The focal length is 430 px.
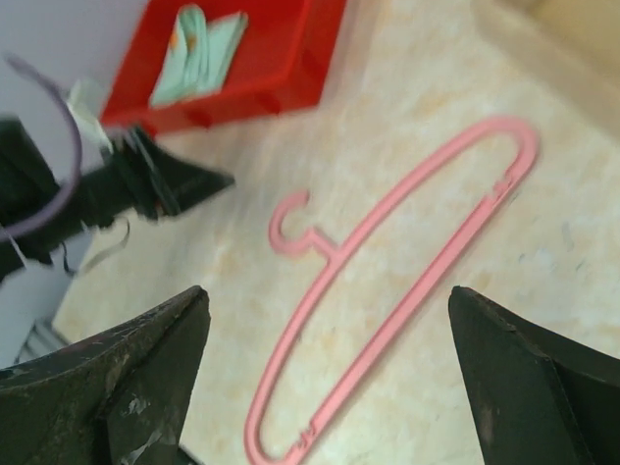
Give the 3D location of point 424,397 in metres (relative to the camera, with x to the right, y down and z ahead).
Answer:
(0.097, 0.140, 0.350)

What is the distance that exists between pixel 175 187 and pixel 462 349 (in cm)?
38.0

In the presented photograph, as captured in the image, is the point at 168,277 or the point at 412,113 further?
the point at 168,277

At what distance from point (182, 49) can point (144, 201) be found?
436mm

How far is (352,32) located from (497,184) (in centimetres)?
31.7

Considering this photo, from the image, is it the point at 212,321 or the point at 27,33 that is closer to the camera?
the point at 212,321

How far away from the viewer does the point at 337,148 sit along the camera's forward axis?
506mm

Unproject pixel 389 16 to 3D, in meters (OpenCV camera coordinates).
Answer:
(0.103, -0.277, 0.535)

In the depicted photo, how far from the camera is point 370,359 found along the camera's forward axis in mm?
388

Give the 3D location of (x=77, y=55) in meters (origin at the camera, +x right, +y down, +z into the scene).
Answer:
(-0.396, -0.303, 0.756)

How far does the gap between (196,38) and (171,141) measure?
0.193 meters

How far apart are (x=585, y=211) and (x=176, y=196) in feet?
1.250

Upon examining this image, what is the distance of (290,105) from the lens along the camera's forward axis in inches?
22.04

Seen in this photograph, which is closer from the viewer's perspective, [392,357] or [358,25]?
[392,357]

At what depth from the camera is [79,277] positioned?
0.762 m

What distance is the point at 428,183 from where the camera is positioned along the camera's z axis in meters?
0.418

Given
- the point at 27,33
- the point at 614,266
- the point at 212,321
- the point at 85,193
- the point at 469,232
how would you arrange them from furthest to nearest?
the point at 27,33, the point at 212,321, the point at 85,193, the point at 469,232, the point at 614,266

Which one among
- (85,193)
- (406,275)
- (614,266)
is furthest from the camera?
(85,193)

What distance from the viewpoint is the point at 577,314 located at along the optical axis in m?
0.304

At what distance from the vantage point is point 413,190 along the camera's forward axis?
425 millimetres

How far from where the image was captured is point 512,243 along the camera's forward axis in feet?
1.147

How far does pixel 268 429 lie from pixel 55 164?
23.63 inches

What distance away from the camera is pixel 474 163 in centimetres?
39.6
